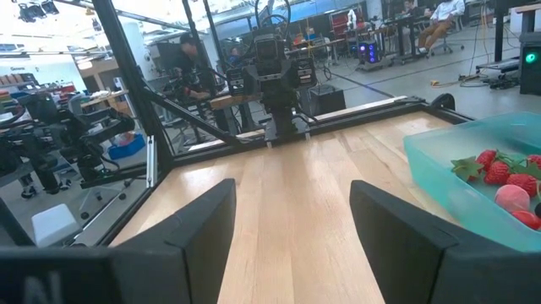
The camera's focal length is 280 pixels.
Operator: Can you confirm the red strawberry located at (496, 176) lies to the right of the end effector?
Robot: yes
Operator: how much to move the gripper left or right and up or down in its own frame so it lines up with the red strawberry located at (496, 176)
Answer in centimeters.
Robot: right 29.3 cm; down 10.3 cm
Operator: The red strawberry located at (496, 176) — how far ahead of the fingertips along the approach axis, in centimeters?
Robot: 23.7 cm
